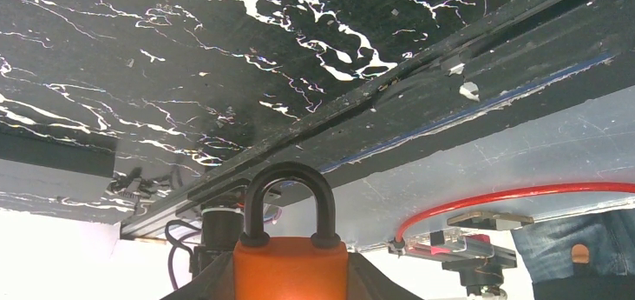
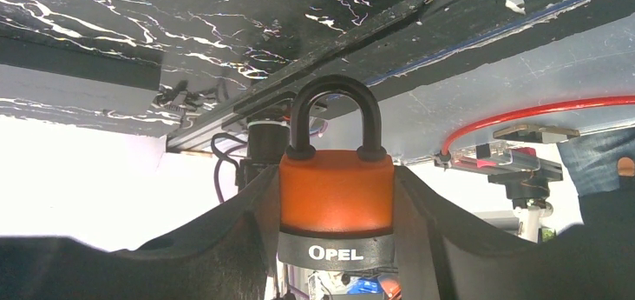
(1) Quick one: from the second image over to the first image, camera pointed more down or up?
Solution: Up
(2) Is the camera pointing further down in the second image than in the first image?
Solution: Yes
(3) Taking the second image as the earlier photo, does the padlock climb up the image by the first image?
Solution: No
